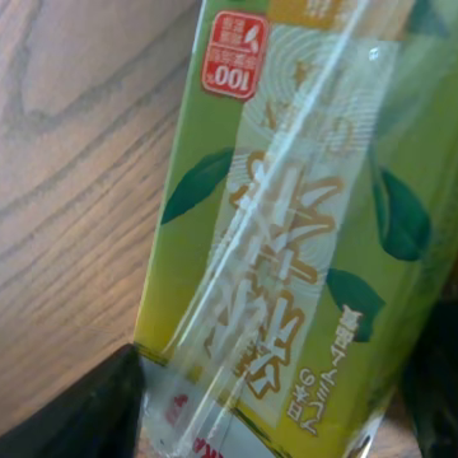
Prompt: The gripper needs to line up with the green tea pack at column 302, row 242; what side-to-side move does that take, in centimetres?
Response: right: 0.5 cm

Prompt: Using the camera on the wrist, should the hand be nudged up or down to point right at the green tea pack at column 302, row 242?
Response: up

